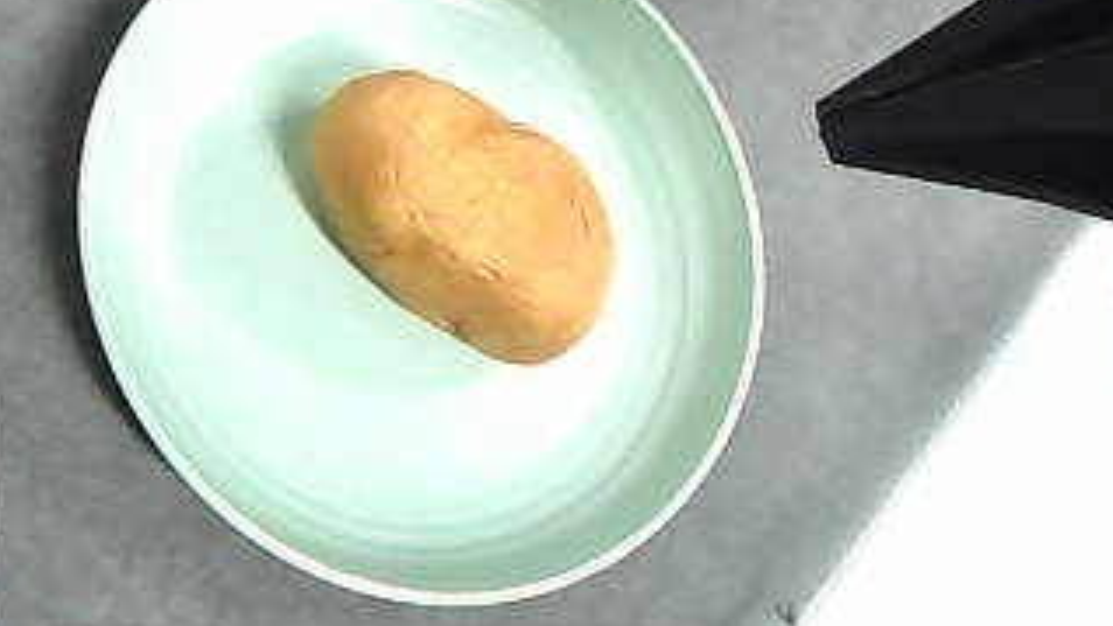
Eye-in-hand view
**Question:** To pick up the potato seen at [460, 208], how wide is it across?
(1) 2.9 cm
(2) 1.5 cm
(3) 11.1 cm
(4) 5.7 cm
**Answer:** 4

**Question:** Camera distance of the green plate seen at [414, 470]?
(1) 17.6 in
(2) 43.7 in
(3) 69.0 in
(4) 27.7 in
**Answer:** 1

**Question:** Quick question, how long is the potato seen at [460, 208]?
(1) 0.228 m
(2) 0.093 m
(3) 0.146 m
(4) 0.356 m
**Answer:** 2

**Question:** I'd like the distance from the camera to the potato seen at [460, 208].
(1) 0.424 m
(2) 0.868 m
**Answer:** 1

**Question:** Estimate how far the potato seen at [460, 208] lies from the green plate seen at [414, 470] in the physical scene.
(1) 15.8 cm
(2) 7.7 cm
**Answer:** 2

